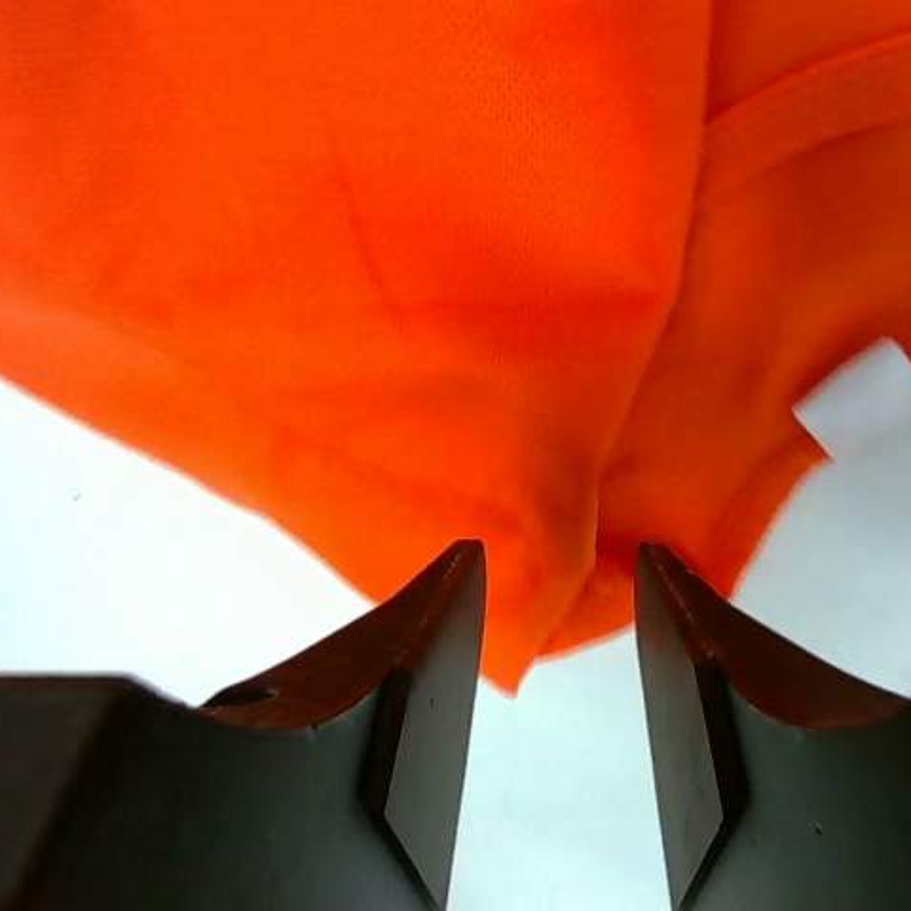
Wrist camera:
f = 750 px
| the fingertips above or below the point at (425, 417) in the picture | below |
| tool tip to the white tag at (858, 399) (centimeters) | 7.5 |
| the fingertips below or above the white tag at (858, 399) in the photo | below |
